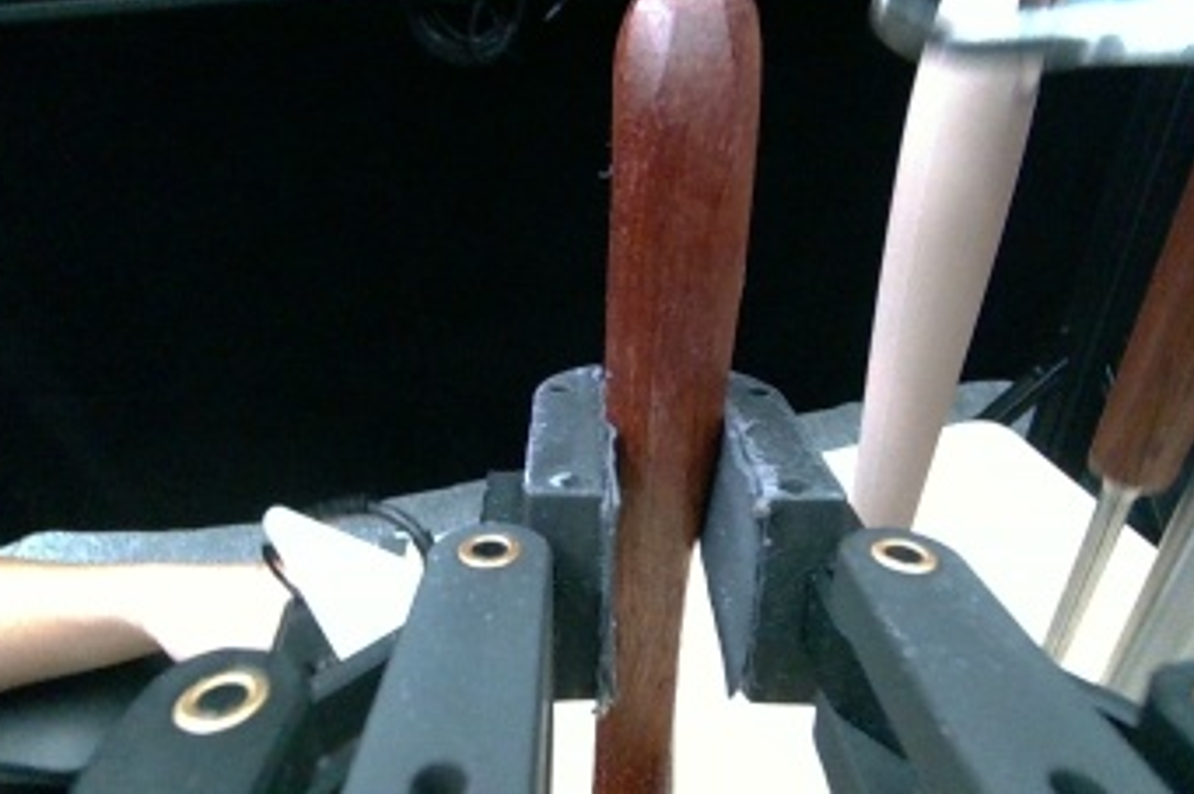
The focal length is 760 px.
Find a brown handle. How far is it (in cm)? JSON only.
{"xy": [688, 36], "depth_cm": 7.3}
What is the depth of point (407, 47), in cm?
99.0
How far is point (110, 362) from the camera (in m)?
1.17
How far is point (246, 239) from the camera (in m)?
1.10
